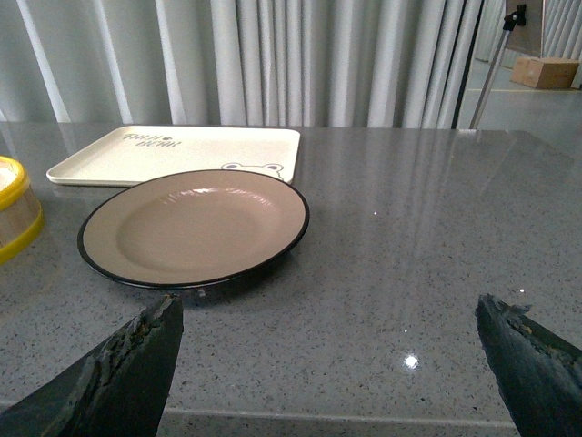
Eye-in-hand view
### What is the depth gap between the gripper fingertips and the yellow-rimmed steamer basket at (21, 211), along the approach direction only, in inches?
10.6 in.

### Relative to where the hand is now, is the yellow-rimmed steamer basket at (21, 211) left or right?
Left.

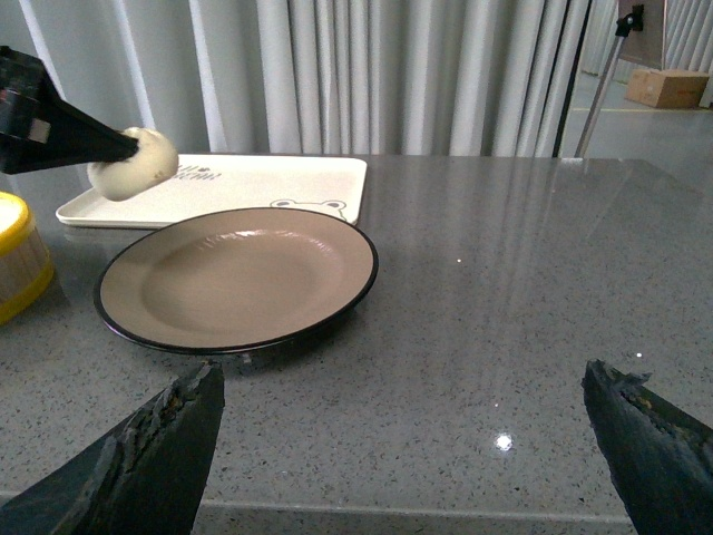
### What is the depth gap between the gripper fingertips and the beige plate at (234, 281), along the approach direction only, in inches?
10.3 in.

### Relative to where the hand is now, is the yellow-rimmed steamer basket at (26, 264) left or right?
Left.

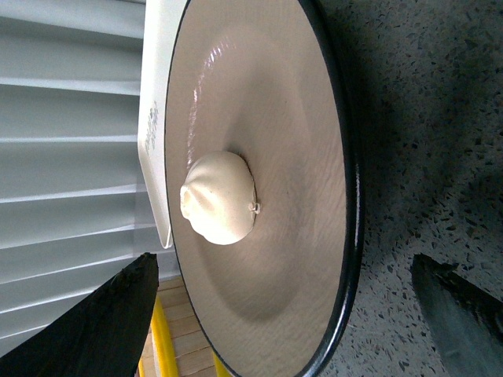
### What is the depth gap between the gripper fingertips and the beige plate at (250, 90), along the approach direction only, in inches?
4.4 in.

